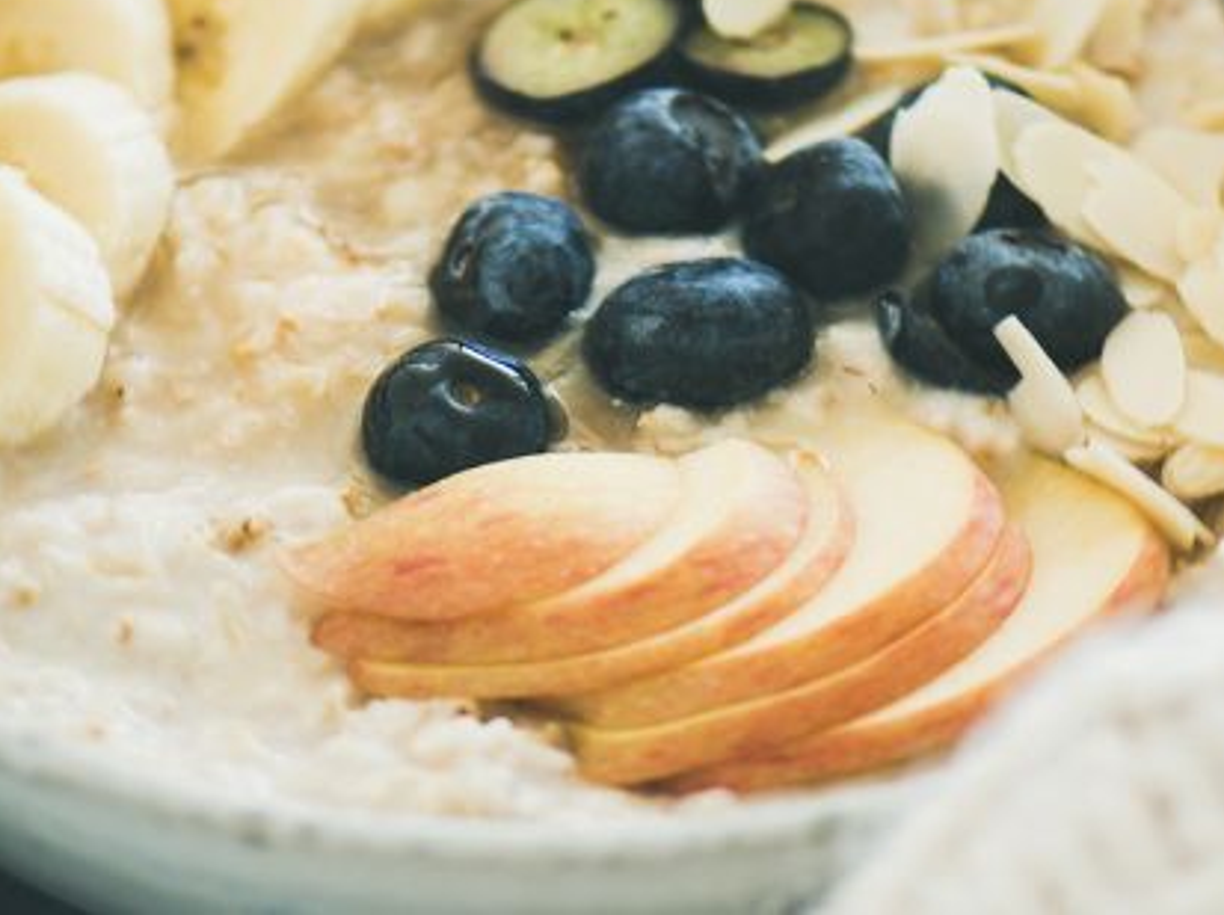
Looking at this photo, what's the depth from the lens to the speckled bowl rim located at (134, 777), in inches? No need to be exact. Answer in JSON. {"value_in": 14}
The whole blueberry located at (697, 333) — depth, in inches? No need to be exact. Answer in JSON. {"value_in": 16}
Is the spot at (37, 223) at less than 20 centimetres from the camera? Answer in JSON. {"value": false}
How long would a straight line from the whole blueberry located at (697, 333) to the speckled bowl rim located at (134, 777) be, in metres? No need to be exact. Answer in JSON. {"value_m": 0.08}
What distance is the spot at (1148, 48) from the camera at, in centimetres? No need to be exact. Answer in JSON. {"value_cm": 44}
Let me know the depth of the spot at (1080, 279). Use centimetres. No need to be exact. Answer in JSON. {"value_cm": 41}
